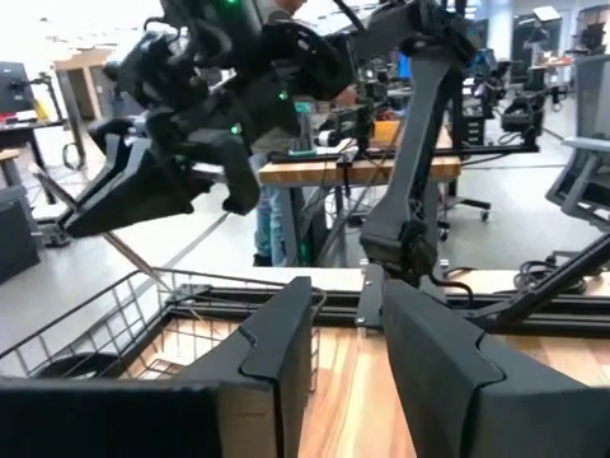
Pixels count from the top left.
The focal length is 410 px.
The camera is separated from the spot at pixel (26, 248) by 312 cm.
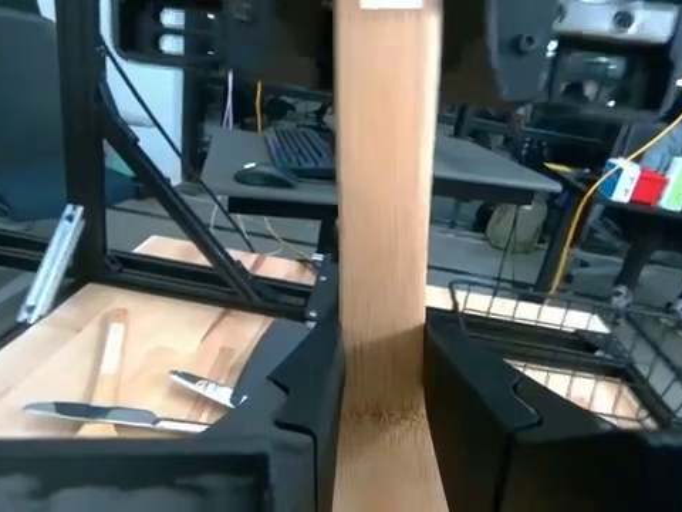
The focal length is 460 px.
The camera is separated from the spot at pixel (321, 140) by 131 cm.
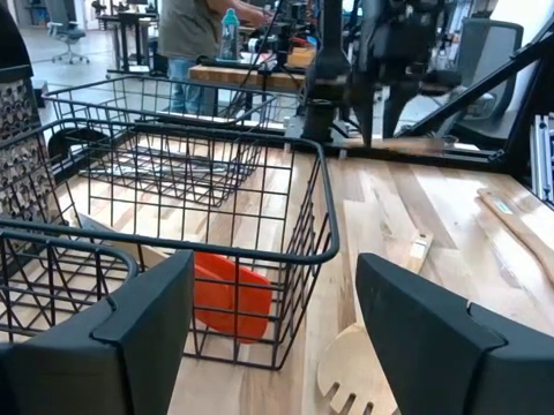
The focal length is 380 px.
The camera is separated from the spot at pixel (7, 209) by 33 cm.
